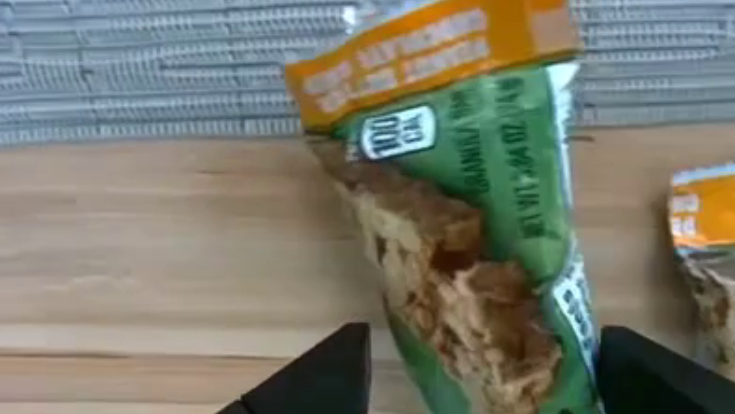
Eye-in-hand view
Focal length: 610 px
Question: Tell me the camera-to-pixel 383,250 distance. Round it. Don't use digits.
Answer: four inches

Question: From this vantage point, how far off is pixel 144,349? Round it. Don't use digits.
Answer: five inches

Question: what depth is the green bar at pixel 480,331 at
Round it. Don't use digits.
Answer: three inches

